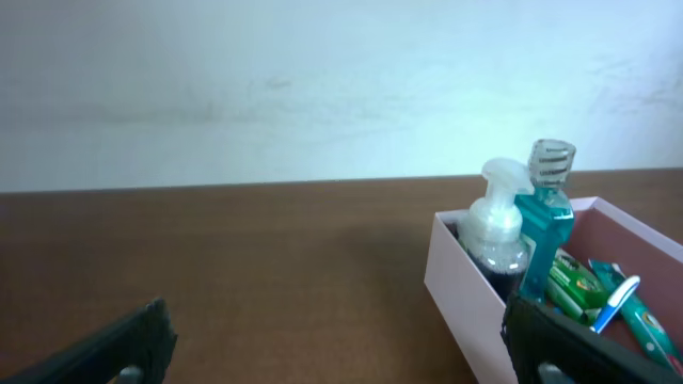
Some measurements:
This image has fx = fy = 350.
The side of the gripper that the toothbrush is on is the right.
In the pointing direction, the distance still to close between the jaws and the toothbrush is 17 cm.
